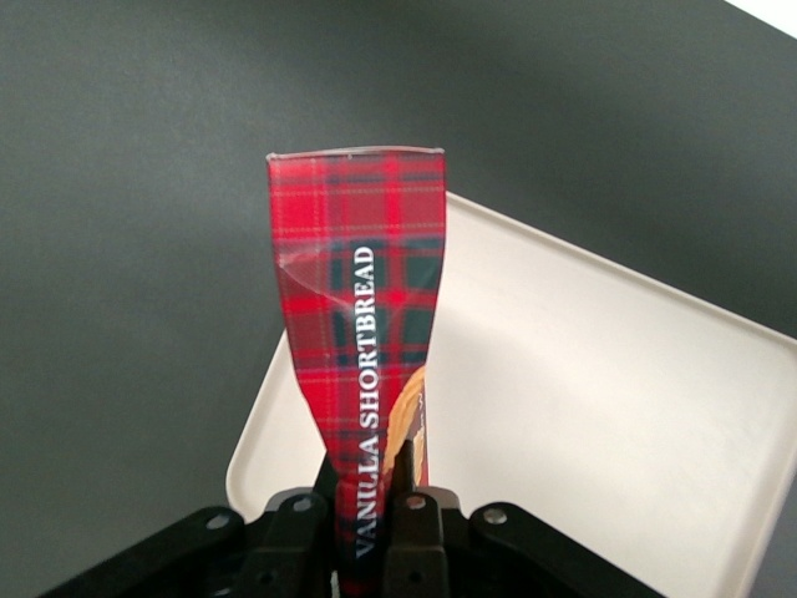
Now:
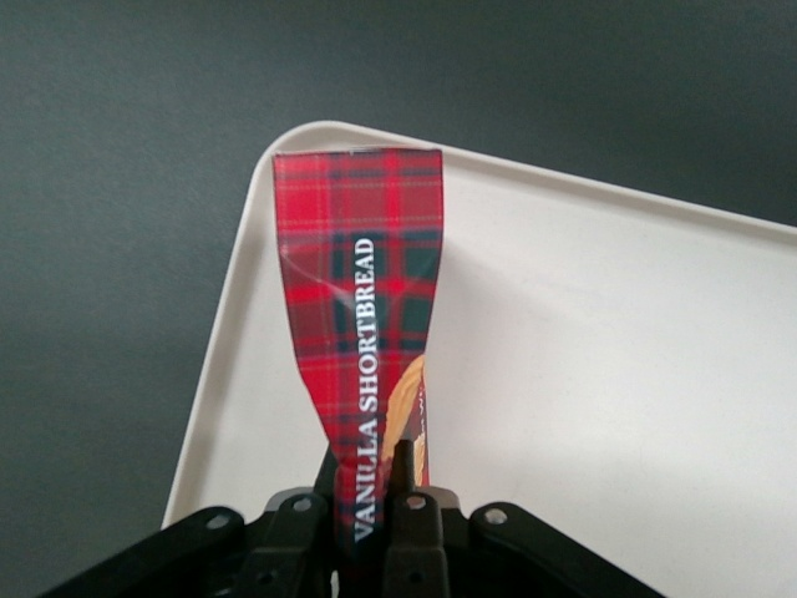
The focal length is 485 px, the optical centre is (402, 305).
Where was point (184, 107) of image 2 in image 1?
[293, 140]
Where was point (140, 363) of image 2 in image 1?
[241, 307]
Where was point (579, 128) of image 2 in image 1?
[550, 199]
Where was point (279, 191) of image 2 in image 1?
moved
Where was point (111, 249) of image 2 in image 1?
[231, 229]
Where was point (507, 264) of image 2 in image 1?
[488, 281]
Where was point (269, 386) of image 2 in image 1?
hidden
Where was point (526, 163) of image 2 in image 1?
[512, 216]
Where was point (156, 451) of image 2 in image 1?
[245, 365]
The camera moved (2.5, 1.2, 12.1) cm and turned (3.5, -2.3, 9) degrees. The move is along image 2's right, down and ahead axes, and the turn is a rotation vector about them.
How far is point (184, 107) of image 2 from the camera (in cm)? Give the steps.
Match in image 1: (293, 140)
Lens distortion: small
With the camera's turn undone = (293, 140) rotated by (-3.5, 2.3, -9) degrees = (293, 191)
Disparity in x = 293 - 184 = 109 px
Pixels from centre = 293 - 402 = -109 px
Depth = (focal length × move right - pixels from centre × move ahead) / disparity = (485 × 2.5 - (-109) × 12.1) / 109 = (1212.5 - (-1318.9)) / 109 = 2531.4 / 109 = 23.2 cm
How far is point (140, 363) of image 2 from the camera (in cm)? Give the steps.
Match in image 1: (241, 307)
Lens distortion: small
With the camera's turn undone = (241, 307) rotated by (-3.5, 2.3, -9) degrees = (266, 360)
Disparity in x = 266 - 140 = 126 px
Pixels from centre = 266 - 402 = -136 px
Depth = (focal length × move right - pixels from centre × move ahead) / disparity = (485 × 2.5 - (-136) × 12.1) / 126 = (1212.5 - (-1645.6)) / 126 = 2858.1 / 126 = 22.7 cm
